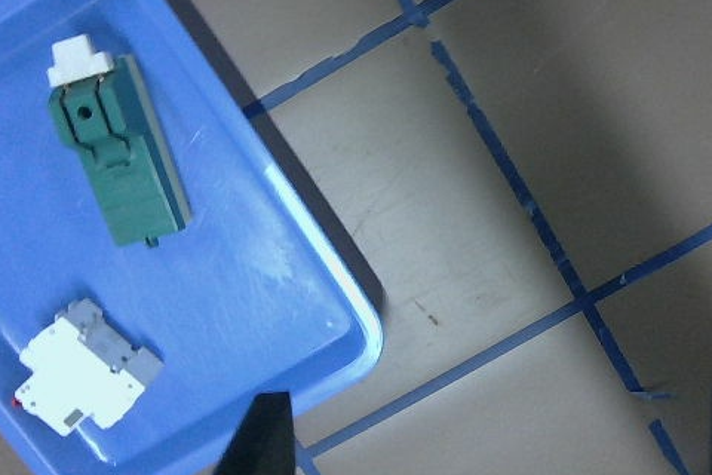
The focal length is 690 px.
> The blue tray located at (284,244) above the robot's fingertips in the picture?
Yes.
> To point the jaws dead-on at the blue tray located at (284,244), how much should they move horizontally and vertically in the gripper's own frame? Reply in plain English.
You'd move 12.5 cm to the left and 3.9 cm down.
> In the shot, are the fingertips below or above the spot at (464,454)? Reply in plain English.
The fingertips appear above the spot at (464,454) in the shot.
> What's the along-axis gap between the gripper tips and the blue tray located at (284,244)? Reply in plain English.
Approximately 31.5 cm.
